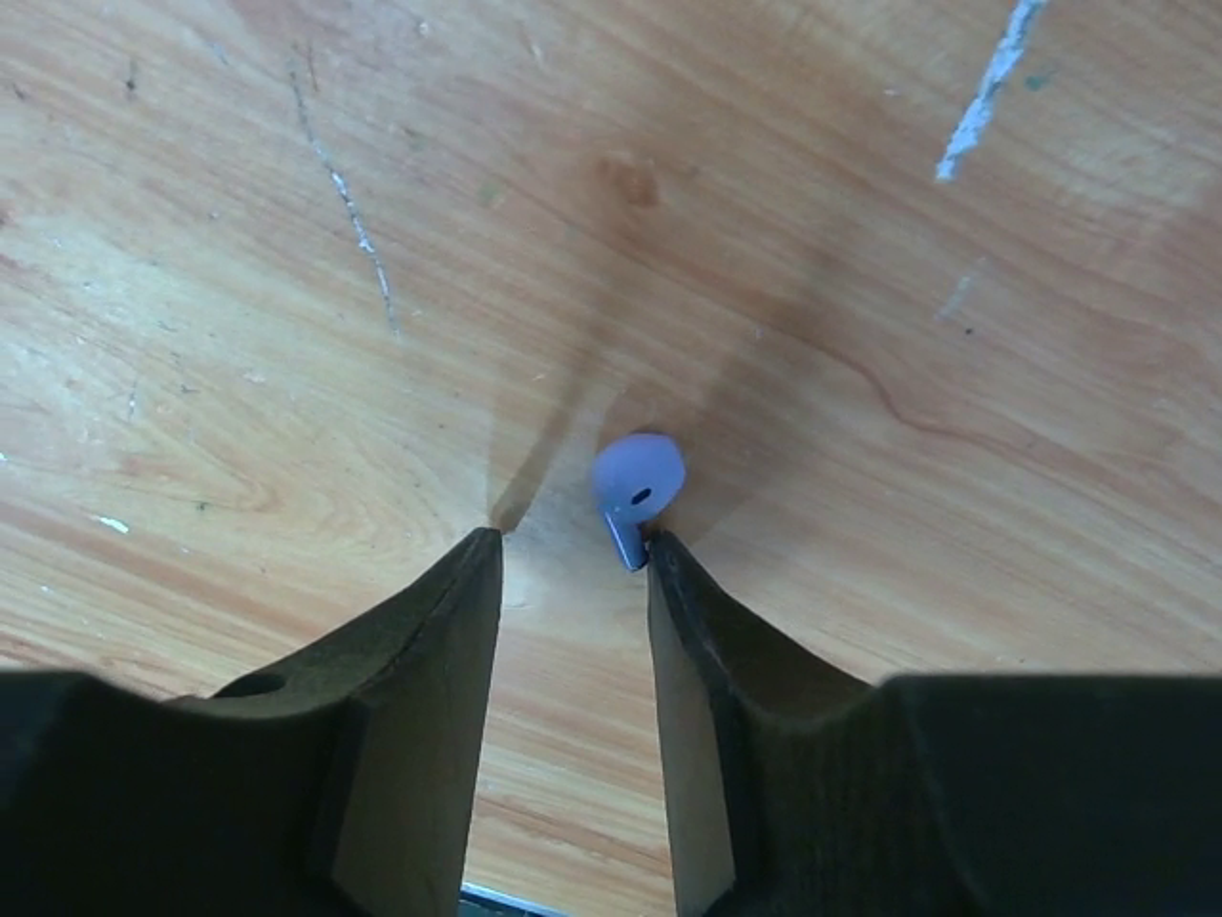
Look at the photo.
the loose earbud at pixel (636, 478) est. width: 0.6 inches.
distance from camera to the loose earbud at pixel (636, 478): 5.4 inches.
